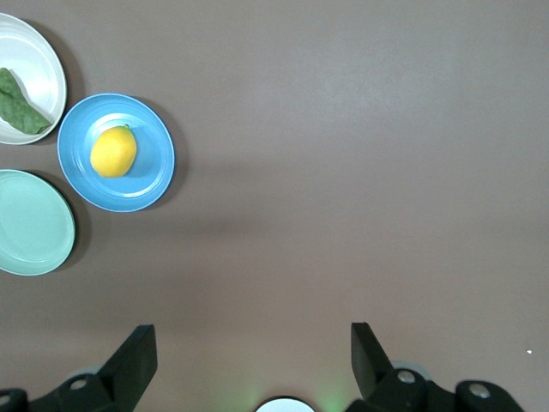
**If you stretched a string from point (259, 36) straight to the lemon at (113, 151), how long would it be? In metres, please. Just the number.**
0.296

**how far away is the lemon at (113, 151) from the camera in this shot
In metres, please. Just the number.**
0.515

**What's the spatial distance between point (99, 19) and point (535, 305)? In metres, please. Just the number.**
0.935

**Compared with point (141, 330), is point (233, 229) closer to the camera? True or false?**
false

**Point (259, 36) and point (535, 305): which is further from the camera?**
point (535, 305)

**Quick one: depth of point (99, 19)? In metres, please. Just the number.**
0.536

